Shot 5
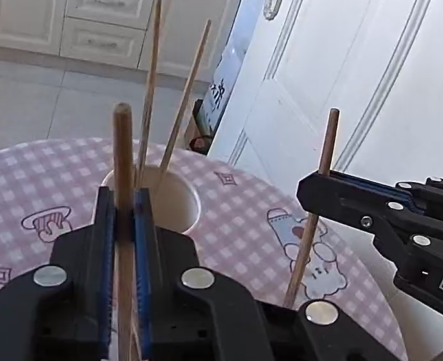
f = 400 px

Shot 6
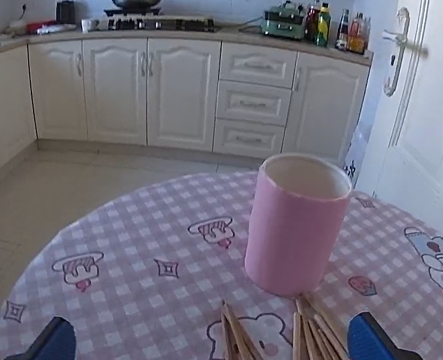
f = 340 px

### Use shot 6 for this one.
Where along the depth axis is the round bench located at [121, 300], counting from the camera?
275 millimetres.

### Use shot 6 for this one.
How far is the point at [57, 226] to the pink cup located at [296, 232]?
That's roughly 1413 millimetres.

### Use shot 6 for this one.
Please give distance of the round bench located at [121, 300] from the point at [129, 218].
About 123 millimetres.

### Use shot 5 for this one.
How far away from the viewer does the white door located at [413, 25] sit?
Roughly 523 millimetres.

